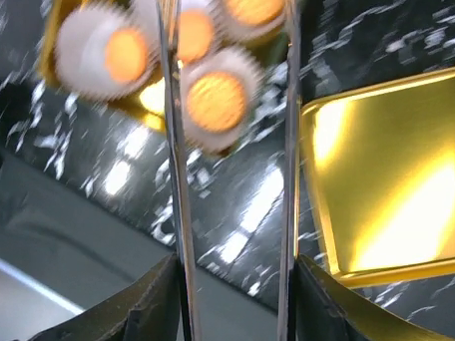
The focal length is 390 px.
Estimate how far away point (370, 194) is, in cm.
34.9
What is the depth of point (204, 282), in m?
0.40
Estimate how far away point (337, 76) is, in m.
0.32
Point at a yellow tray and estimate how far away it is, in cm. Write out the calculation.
Pixel: (421, 162)
Edges: (410, 77), (448, 273)
Size in pixels = sqrt((448 - 410)^2 + (273 - 77)^2) = 200 px
True size: about 17.8 cm
Depth = focal length * true size / size in pixels = 390 * 17.8 / 200 = 34.7 cm
